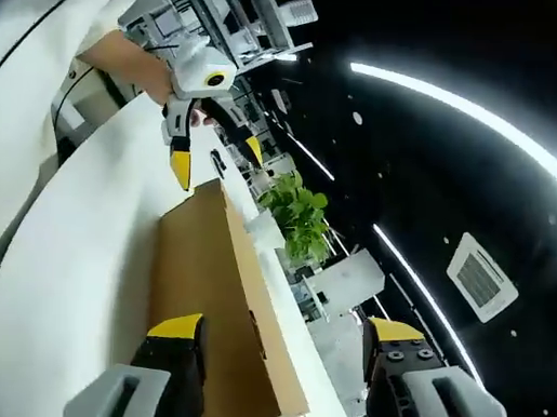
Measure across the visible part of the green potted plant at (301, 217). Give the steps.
Actual size: about 37.1 cm
Endpoints: (280, 176), (324, 259)
Size in the image = sqrt((324 - 280)^2 + (259 - 176)^2) = 94 px
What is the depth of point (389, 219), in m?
3.703
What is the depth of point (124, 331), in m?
0.149
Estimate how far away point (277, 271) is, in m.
1.138
